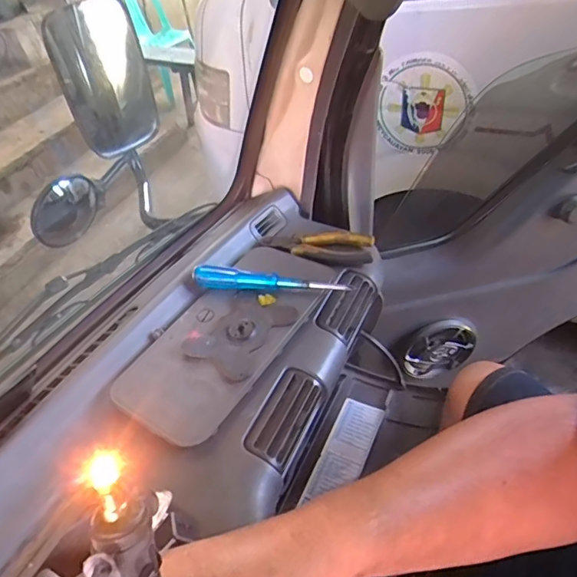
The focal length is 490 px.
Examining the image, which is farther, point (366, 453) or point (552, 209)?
point (552, 209)

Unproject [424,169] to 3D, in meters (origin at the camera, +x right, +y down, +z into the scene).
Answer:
(0.489, -0.426, 1.761)

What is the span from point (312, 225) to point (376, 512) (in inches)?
20.15

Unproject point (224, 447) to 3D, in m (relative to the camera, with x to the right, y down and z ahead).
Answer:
(-0.061, 0.152, 0.469)

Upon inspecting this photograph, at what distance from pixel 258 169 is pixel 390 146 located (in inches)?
40.55

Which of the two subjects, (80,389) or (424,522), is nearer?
(424,522)

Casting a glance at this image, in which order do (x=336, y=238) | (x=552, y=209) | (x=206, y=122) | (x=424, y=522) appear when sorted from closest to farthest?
(x=424, y=522) < (x=336, y=238) < (x=552, y=209) < (x=206, y=122)

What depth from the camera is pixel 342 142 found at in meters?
0.751

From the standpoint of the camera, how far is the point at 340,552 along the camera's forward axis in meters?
0.259

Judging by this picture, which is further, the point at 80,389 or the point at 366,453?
the point at 366,453

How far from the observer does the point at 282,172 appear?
761mm

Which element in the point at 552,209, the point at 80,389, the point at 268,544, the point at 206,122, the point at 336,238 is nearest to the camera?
the point at 268,544

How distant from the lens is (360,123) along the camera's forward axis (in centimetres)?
73.3

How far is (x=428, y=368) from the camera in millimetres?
1095

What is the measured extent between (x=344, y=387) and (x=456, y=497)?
53.6cm

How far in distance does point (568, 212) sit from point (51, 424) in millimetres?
860

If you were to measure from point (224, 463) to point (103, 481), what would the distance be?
0.271 m

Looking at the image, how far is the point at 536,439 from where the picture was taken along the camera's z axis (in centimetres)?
33.2

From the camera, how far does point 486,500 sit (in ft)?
1.018

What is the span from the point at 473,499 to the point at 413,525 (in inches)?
1.88

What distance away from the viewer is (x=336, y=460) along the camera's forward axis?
0.749 m

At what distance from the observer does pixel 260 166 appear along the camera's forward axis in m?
0.781

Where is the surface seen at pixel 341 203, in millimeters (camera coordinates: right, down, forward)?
(87, -141, 814)
